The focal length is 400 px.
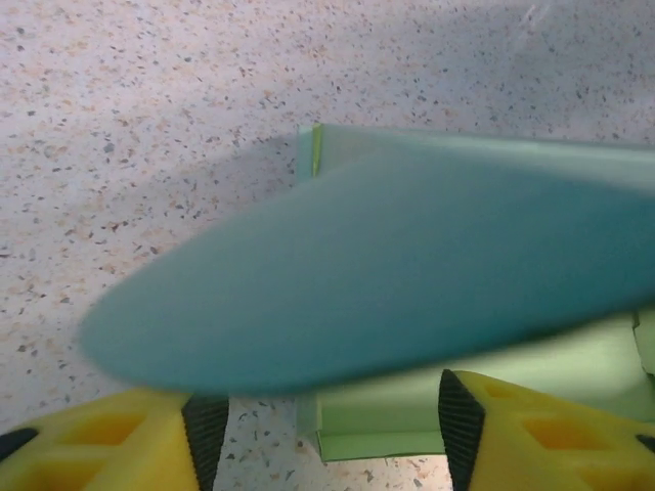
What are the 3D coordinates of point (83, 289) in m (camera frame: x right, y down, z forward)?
(-0.091, 0.017, 0.147)

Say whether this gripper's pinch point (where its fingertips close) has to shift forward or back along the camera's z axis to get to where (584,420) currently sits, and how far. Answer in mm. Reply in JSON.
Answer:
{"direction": "back", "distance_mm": 27}

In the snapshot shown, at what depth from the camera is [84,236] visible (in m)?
0.15

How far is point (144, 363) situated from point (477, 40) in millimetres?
246

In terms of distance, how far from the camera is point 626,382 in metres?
0.16

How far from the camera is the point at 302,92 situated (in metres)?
0.20

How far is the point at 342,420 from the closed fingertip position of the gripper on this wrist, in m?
0.06

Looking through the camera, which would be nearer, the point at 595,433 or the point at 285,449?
the point at 595,433

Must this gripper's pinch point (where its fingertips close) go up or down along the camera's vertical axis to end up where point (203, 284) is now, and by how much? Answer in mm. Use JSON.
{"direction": "up", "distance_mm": 19}

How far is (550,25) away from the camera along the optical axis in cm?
25.3

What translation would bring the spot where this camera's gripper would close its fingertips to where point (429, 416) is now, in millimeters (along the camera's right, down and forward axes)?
(35, 28, 49)

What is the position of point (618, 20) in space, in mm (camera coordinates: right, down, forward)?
(196, -151, 265)

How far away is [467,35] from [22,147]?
0.24 metres

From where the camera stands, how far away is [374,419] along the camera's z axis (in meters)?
0.14

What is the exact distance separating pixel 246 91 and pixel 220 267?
0.09 metres

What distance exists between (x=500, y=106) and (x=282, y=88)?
118 millimetres

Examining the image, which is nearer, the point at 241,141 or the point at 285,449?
the point at 285,449

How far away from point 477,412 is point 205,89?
0.18 m

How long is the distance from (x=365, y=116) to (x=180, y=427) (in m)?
0.17

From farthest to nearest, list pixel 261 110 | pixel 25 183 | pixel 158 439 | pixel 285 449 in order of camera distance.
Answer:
1. pixel 261 110
2. pixel 25 183
3. pixel 285 449
4. pixel 158 439

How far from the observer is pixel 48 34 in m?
0.19

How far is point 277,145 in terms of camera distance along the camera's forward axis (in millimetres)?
185

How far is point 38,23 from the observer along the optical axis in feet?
0.64

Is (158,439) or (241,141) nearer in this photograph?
(158,439)

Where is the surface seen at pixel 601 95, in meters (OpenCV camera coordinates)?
(0.161, -0.088, 0.232)

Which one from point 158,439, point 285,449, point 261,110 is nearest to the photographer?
point 158,439

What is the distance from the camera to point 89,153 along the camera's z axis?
0.17 metres
